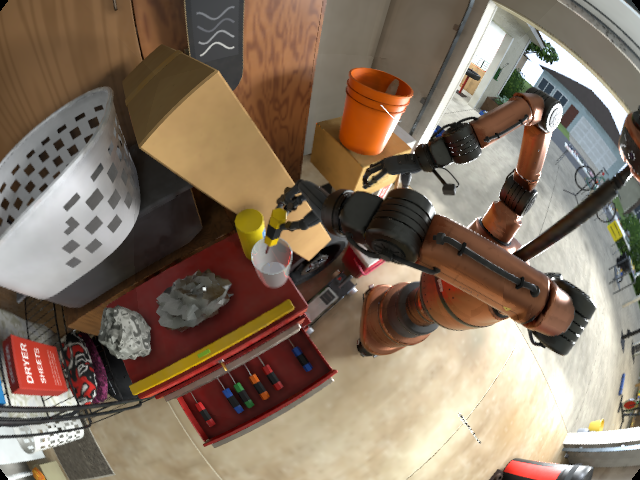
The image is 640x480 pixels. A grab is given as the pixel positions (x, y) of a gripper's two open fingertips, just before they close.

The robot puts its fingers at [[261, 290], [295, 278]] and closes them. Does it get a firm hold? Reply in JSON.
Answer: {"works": false, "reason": "slips"}

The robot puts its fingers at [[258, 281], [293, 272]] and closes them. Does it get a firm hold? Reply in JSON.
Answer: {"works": true}

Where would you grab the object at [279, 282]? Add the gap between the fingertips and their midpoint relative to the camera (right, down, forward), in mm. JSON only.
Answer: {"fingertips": [[255, 278], [292, 273]], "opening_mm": 90, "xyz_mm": [-111, 87, 562]}

